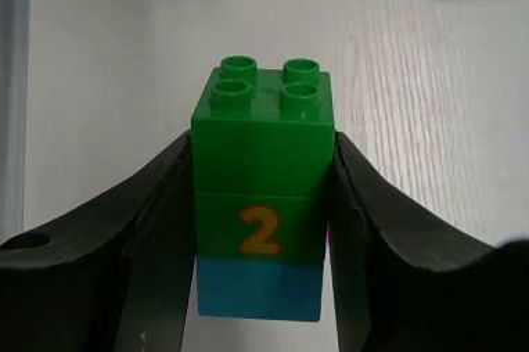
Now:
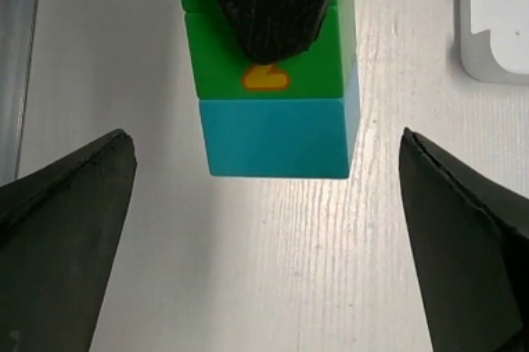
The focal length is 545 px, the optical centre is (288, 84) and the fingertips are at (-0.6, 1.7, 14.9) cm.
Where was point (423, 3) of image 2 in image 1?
out of view
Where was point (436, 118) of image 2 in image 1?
[414, 27]
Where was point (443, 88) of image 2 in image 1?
out of view
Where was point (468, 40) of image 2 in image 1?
out of view
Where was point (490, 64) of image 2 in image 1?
out of view
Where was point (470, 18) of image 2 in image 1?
out of view
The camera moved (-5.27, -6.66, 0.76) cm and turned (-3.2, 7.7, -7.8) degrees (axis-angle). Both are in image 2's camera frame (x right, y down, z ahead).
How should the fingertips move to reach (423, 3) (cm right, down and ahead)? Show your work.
In image 1: out of view, so can't triangulate
Depth by eye: about 33.9 cm
Right of the camera = (x - centre x) * depth / focal length = (423 - 288) * 33.9 / 545 = 8.4 cm
Down from the camera = (y - centre y) * depth / focal length = (3 - 84) * 33.9 / 545 = -5.0 cm
From the fingertips = (right, down, depth) - fingertips = (8.4, -5.0, 33.9) - (-0.6, 1.7, 14.9) = (9.0, -6.7, 19.0) cm
Would the fingertips close on that exact spot? no
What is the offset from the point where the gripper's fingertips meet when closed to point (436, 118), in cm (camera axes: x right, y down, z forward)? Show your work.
In image 1: (414, 27)
Lens distortion: small
Without the rotation = (414, 27) rotated by (3.2, -7.7, 7.8) degrees = (348, 10)
Disparity in y = 10 - 118 = -108 px
Pixels from centre = 10 - 84 = -74 px
Depth = (focal length * move down - pixels from centre * move ahead) / disparity = (545 * (-6.66) - (-74) * 0.76) / (-108) = (-3629.7 - (-56.24)) / (-108) = -3573.46 / (-108) = 33.1 cm
Right of the camera = (x - centre x) * depth / focal length = (436 - 288) * 33.1 / 545 = 9.0 cm
Down from the camera = (y - centre y) * depth / focal length = (118 - 84) * 33.1 / 545 = 2.1 cm
From the fingertips = (right, down, depth) - fingertips = (9.0, 2.1, 33.1) - (-0.6, 1.7, 14.9) = (9.6, 0.4, 18.2) cm
Would the fingertips close on that exact spot? no
